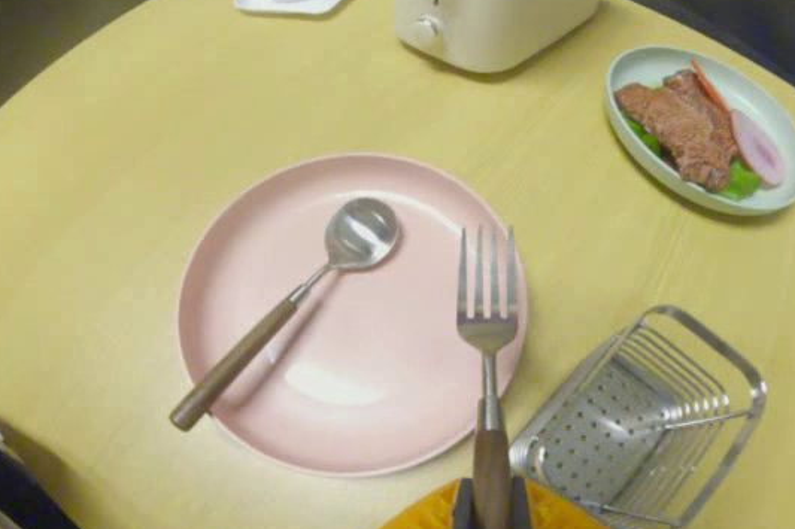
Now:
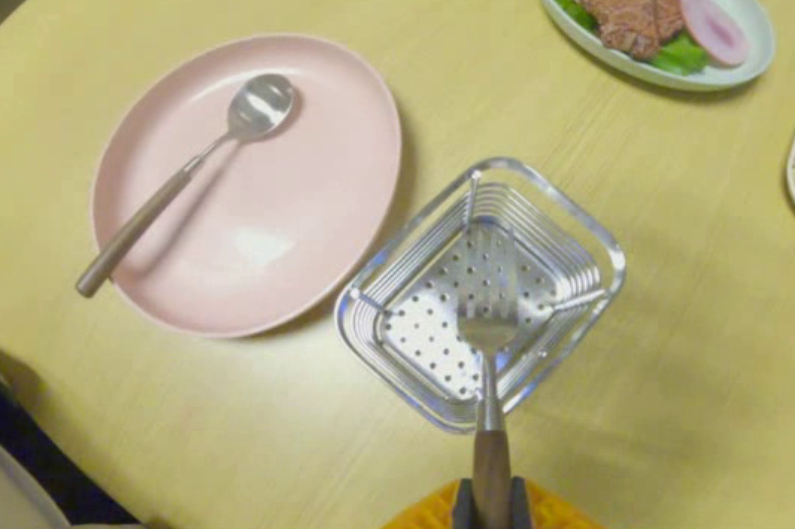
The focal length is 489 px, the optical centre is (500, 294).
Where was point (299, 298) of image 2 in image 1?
[425, 442]
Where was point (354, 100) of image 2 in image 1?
[462, 232]
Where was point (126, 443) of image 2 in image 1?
out of view
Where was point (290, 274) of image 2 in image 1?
[412, 416]
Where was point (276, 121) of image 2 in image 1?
[382, 251]
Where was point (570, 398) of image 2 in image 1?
[678, 504]
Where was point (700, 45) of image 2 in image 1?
[751, 169]
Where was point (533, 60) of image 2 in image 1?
[613, 191]
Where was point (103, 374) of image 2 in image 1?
[182, 503]
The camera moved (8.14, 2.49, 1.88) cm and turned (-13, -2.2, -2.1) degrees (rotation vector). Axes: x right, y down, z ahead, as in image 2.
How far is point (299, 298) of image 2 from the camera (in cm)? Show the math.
In image 1: (425, 442)
Lens distortion: too large to triangulate
Depth ≈ 25.7 cm
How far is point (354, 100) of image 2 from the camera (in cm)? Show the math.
In image 1: (462, 232)
Lens distortion: too large to triangulate
Depth ≈ 27.5 cm
